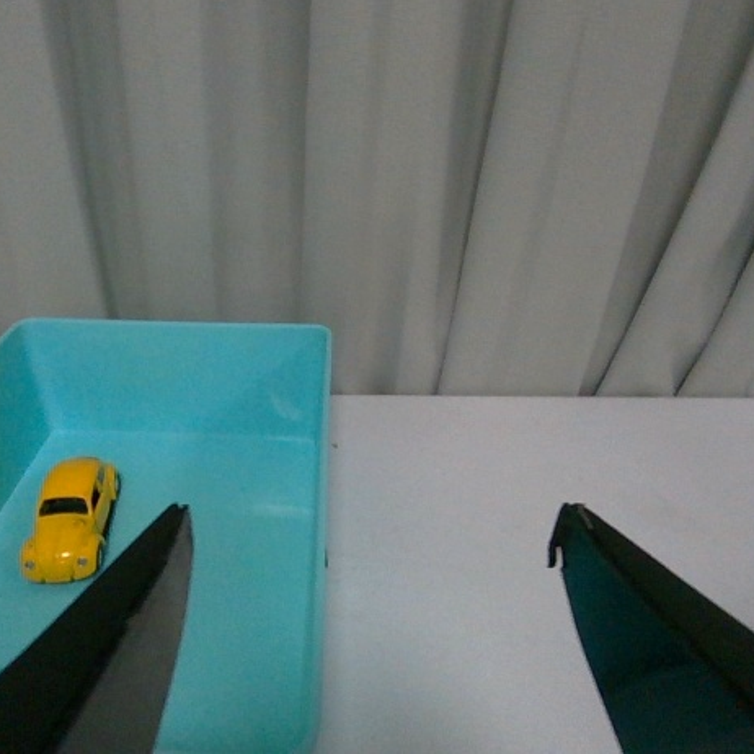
- Would lining up on the beetle mean heading right?
= Nope
- How far apart are the fingertips and the teal tray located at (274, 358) (mm)? Leave out the unit.
= 395
- Depth estimate for the beetle, please. Measure in mm. Leave out the unit.
= 402
